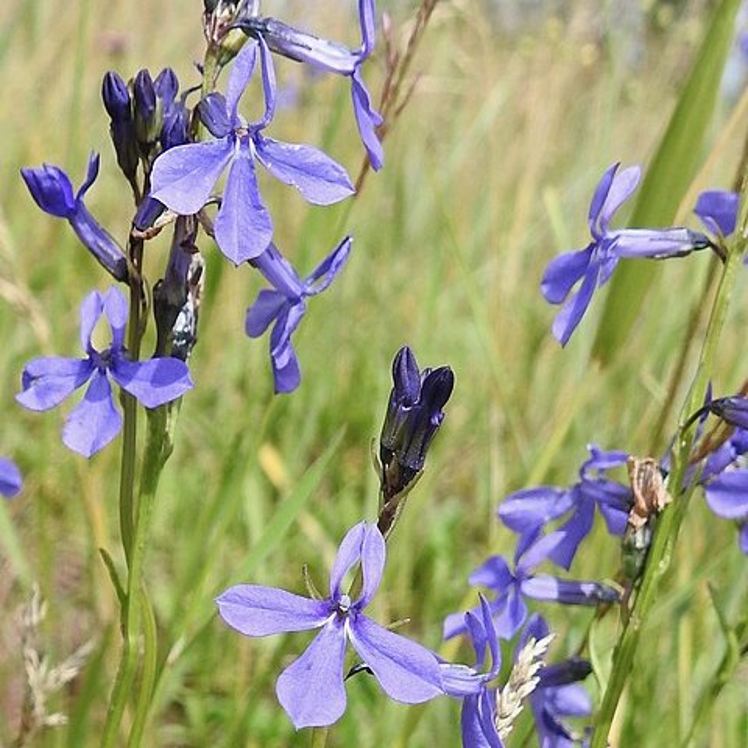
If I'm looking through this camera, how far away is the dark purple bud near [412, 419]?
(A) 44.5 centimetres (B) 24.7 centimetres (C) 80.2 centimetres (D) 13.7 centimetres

(D) 13.7 centimetres

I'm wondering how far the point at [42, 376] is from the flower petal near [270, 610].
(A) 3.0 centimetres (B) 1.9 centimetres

(A) 3.0 centimetres

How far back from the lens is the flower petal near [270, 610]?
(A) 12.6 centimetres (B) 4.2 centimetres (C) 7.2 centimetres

(A) 12.6 centimetres

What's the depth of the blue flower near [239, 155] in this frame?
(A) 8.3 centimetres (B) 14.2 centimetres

(B) 14.2 centimetres

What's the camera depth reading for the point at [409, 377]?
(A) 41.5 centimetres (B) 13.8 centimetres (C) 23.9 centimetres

(B) 13.8 centimetres

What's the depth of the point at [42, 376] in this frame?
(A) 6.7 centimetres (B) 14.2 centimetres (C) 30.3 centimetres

(B) 14.2 centimetres

